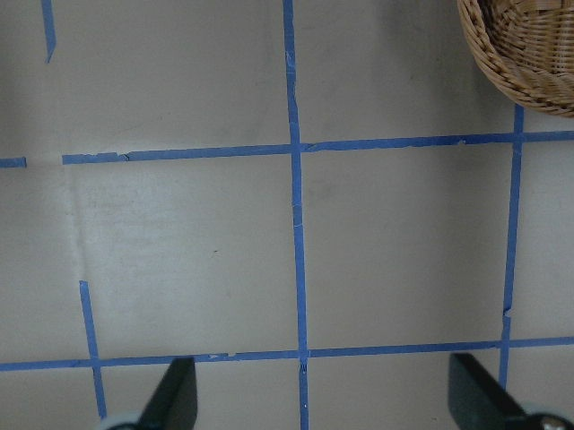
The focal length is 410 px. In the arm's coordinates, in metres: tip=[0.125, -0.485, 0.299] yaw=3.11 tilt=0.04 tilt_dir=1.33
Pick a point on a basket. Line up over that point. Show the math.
Basket: pixel (521, 39)
Spot straight below the gripper: (302, 232)
Offset right in the image ≈ 0.218 m
Offset up in the image ≈ 0.195 m
Image right, in the arm's axes = (cos(yaw), sin(yaw)) = (cos(3.11), sin(3.11)) = (-1.000, 0.032)
Image up, in the arm's axes = (-sin(yaw), cos(yaw)) = (-0.032, -1.000)
Move = offset right × image right + offset up × image up = 0.218 × (-1.000, 0.032) + 0.195 × (-0.032, -1.000) = (-0.224, -0.188) m
Target = tip + move = (0.125, -0.485) + (-0.224, -0.188) = (-0.099, -0.673) m
Distance to move = √((-0.224)² + (-0.188)²) = 0.292 m
Lined up before moving (within 0.02 m)? 0.292 ≥ 0.02, so no
